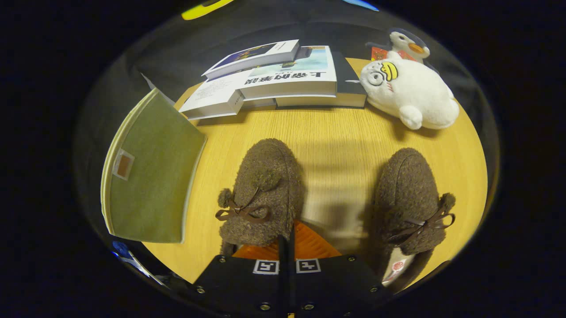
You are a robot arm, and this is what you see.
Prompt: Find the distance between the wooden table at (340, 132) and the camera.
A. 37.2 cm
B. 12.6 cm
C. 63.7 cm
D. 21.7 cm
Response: D. 21.7 cm

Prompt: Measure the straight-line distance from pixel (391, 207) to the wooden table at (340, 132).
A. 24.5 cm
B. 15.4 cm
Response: B. 15.4 cm

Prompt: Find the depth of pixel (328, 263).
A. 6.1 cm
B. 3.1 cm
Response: A. 6.1 cm

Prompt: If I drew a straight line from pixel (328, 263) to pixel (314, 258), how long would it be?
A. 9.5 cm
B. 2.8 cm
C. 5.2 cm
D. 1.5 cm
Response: D. 1.5 cm

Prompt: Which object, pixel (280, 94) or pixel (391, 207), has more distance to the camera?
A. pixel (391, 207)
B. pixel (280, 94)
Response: B. pixel (280, 94)

